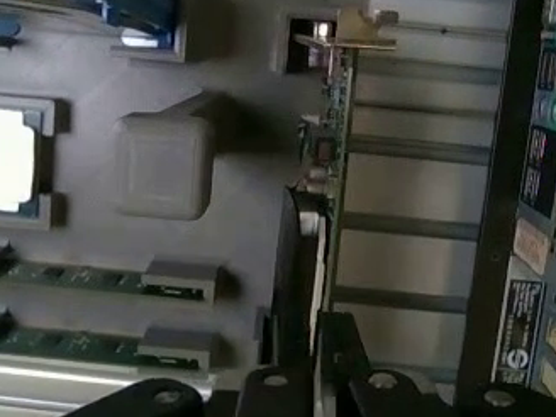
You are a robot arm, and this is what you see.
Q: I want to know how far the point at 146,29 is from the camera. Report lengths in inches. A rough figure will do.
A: 10 inches from the camera.
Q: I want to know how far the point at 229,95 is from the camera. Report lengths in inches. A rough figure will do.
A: 13 inches from the camera.
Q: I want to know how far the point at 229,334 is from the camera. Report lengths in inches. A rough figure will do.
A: 14 inches from the camera.
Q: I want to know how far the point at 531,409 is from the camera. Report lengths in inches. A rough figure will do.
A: 4 inches from the camera.
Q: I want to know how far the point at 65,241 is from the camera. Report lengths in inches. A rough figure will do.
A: 13 inches from the camera.
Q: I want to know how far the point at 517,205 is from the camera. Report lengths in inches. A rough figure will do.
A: 13 inches from the camera.
